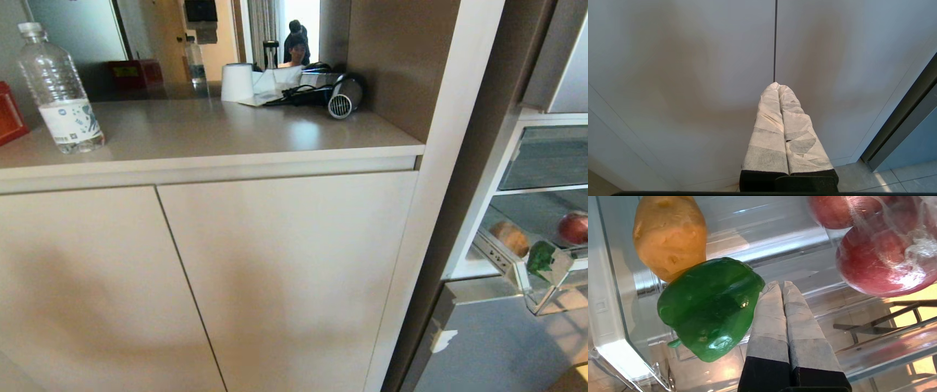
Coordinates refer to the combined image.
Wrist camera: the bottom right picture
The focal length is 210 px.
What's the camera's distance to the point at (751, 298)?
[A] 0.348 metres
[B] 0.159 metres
B
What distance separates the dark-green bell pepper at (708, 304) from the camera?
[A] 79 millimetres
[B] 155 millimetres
B
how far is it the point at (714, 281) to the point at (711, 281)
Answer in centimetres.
0.2 centimetres
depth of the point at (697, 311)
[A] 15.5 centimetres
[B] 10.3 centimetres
A
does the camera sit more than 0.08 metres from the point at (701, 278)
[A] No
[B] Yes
B
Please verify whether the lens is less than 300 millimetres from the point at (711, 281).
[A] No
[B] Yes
B
